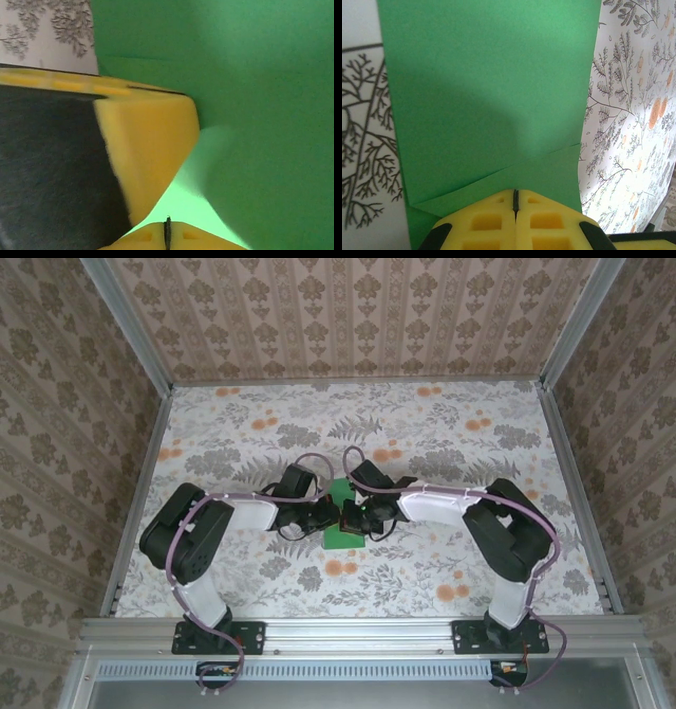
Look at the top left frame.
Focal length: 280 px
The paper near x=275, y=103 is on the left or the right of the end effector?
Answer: Right
